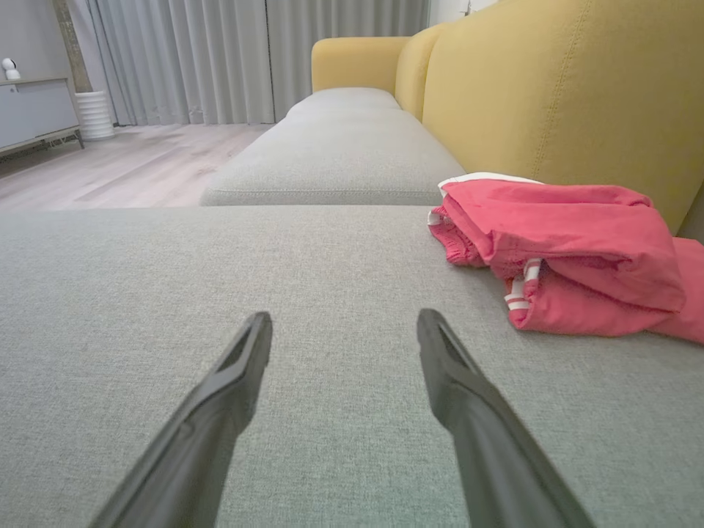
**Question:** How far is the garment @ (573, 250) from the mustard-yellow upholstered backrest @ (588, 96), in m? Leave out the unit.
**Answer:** 0.435

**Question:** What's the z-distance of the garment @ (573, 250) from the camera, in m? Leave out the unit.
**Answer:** 0.241

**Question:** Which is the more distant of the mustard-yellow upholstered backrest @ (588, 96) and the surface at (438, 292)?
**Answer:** mustard-yellow upholstered backrest @ (588, 96)

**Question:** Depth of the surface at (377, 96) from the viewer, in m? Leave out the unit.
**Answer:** 2.120

